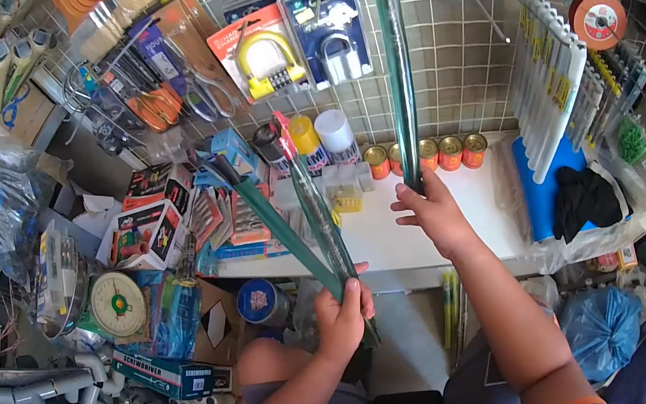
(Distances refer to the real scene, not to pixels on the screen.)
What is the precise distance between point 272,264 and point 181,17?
580mm

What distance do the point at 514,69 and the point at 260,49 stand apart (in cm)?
46.1

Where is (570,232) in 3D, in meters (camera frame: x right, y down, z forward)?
(0.472, 0.052, 0.416)

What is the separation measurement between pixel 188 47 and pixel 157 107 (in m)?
0.167

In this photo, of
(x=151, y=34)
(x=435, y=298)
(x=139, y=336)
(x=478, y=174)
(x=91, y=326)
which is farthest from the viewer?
(x=435, y=298)

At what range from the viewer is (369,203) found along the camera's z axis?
0.680m

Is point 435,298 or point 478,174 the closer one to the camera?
point 478,174

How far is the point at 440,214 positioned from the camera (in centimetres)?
35.9

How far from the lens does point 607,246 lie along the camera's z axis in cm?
41.6

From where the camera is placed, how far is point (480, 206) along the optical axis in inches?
23.12

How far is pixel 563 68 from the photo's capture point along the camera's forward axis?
0.794 feet

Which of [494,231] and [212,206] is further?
[212,206]

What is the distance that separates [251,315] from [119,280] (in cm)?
32.9

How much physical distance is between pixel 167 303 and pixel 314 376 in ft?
1.298

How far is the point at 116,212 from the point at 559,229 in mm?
1080

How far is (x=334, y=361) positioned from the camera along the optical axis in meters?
0.382

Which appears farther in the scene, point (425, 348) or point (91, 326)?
point (425, 348)

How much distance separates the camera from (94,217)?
0.657 m

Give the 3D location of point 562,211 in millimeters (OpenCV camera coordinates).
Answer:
(456, 12, 427)

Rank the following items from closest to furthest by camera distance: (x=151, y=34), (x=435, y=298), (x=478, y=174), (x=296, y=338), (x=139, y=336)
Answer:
1. (x=151, y=34)
2. (x=139, y=336)
3. (x=478, y=174)
4. (x=296, y=338)
5. (x=435, y=298)

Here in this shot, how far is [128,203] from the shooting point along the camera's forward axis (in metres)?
0.692

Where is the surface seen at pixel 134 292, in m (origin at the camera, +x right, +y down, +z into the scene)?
(-0.416, 0.193, 0.531)

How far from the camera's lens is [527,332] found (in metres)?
0.266
